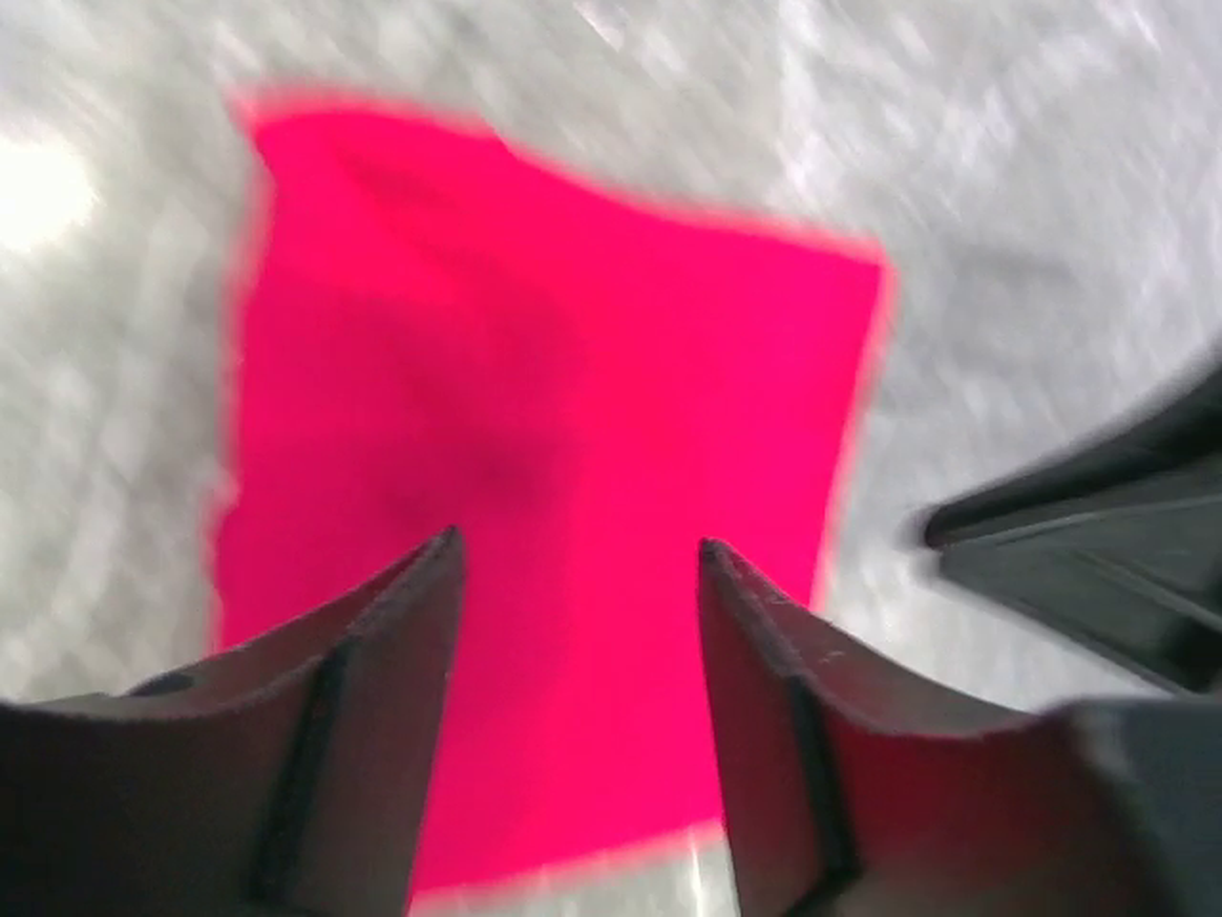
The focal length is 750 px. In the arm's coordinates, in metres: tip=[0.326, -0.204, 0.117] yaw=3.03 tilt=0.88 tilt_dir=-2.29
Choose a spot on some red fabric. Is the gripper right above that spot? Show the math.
Red fabric: at (506, 352)
Where the gripper would land: (401, 464)
Error right in the picture ≈ 0.035 m
Error up in the picture ≈ 0.034 m
Picture right, in the arm's axes = (cos(yaw), sin(yaw)) = (cos(3.03), sin(3.03)) = (-0.994, 0.111)
Picture up, in the arm's axes = (-sin(yaw), cos(yaw)) = (-0.111, -0.994)
Move = error right × picture right + error up × picture up = 0.035 × (-0.994, 0.111) + 0.034 × (-0.111, -0.994) = (-0.039, -0.030) m
Goal = tip + move = (0.326, -0.204) + (-0.039, -0.030) = (0.287, -0.234) m
Length of the move = √((-0.039)² + (-0.030)²) = 0.049 m
Lined up (within 0.02 m)? 0.049 ≥ 0.02, so no
